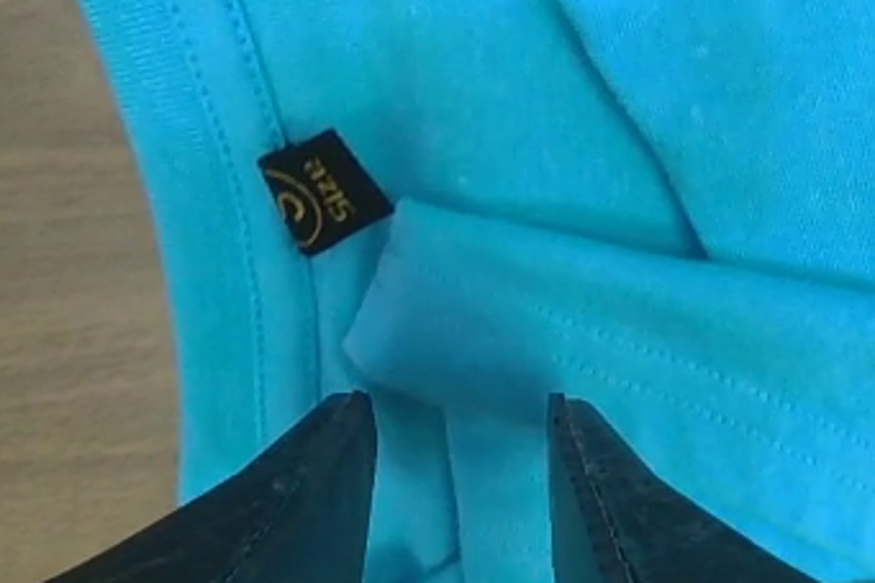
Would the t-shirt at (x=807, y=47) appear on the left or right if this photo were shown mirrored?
left
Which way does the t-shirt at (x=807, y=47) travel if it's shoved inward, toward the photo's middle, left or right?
left
